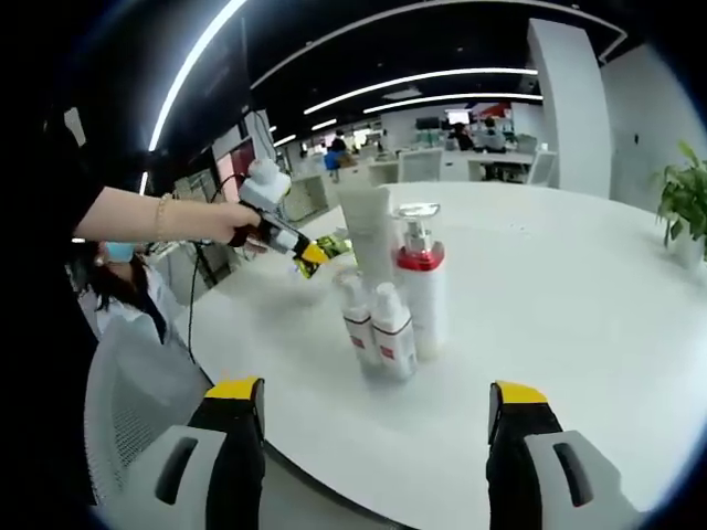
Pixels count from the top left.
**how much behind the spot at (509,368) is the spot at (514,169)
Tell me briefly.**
In this image, the spot at (514,169) is behind the spot at (509,368) by roughly 2344 millimeters.

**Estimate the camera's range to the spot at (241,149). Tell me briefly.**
The spot at (241,149) sits 634 millimeters from the camera.

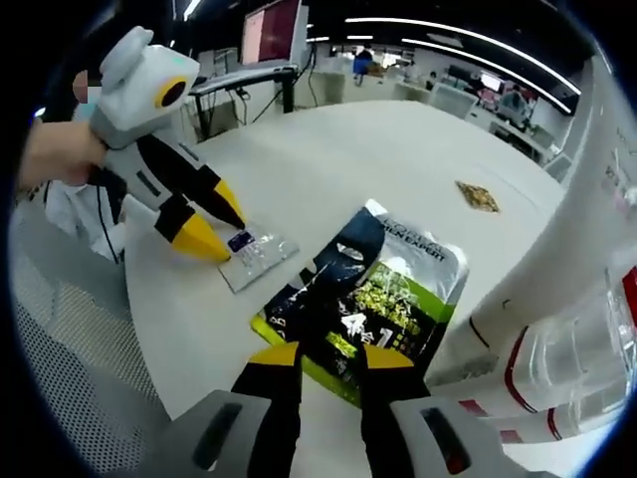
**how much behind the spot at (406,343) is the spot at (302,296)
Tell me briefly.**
In this image, the spot at (302,296) is behind the spot at (406,343) by roughly 22 millimeters.

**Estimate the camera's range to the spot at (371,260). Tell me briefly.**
The spot at (371,260) sits 165 millimeters from the camera.

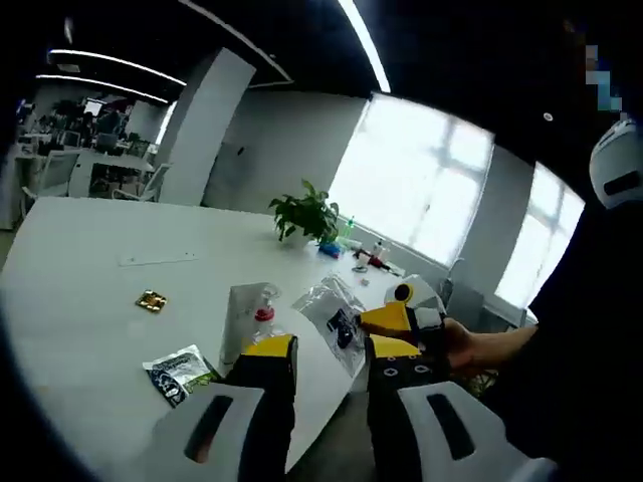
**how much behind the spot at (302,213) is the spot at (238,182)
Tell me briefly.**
In this image, the spot at (238,182) is behind the spot at (302,213) by roughly 2147 millimeters.

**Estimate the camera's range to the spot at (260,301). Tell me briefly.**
The spot at (260,301) sits 293 millimeters from the camera.

